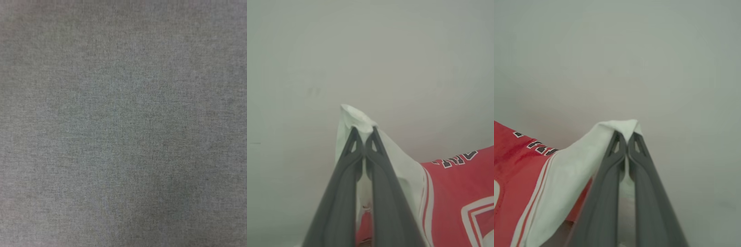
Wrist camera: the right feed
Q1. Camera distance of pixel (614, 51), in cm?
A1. About 29.3 cm

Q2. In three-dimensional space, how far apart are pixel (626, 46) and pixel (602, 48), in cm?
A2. About 4.7 cm

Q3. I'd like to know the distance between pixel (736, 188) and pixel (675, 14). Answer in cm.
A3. About 33.5 cm

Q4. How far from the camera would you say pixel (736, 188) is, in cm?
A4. About 31.4 cm

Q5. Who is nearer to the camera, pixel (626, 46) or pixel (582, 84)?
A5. Pixel (626, 46)

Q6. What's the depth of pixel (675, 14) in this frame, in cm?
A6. About 23.9 cm

